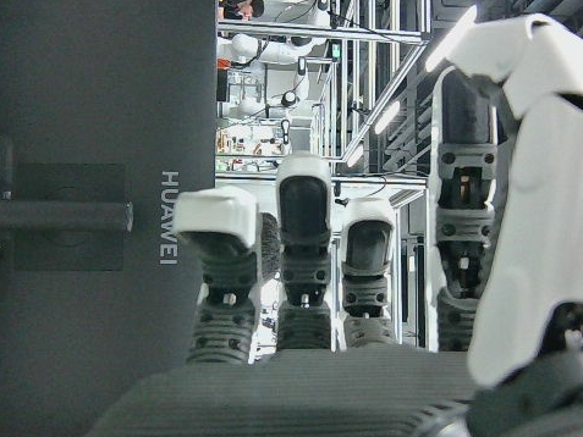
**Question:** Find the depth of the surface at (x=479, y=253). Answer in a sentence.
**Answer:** The camera is 16.7 cm from the surface at (x=479, y=253).

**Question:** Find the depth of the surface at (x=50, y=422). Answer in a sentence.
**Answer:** The camera is 63.5 cm from the surface at (x=50, y=422).

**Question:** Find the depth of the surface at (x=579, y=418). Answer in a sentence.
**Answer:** The camera is 7.4 cm from the surface at (x=579, y=418).

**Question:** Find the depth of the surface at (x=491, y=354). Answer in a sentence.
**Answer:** The camera is 9.7 cm from the surface at (x=491, y=354).

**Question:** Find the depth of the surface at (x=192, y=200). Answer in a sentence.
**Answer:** The camera is 16.5 cm from the surface at (x=192, y=200).

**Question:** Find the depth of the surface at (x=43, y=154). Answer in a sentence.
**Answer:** The camera is 64.8 cm from the surface at (x=43, y=154).

